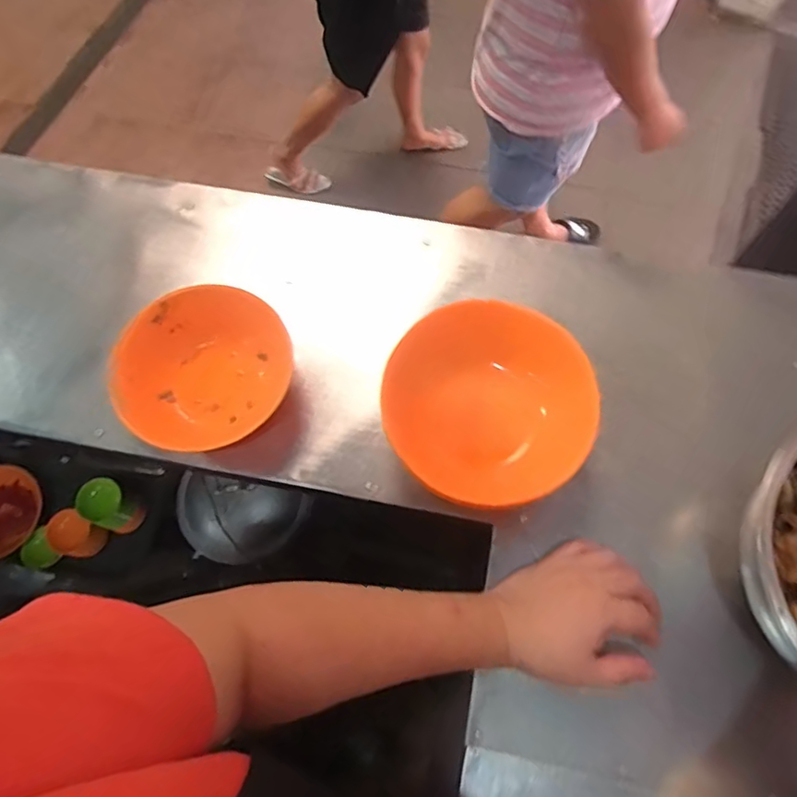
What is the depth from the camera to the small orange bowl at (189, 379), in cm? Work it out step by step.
Opposite edges: (108, 368), (294, 368)
Physical size parallel to the image plane ≈ 16.9 cm
Apparent size = 294 − 108 = 186 px
Focal length ≈ 600 px
Depth = focal length × physical size ÷ apparent size = 600 × 16.9 ÷ 186 = 54.5 cm
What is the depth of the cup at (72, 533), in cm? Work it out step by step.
Opposite edges: (49, 519), (99, 552)
Physical size parallel to the image plane ≈ 10.1 cm
Apparent size = √((99 − 49)² + (552 − 519)²) = 60 px
Depth = focal length × physical size ÷ apparent size = 600 × 10.1 ÷ 60 = 101.0 cm
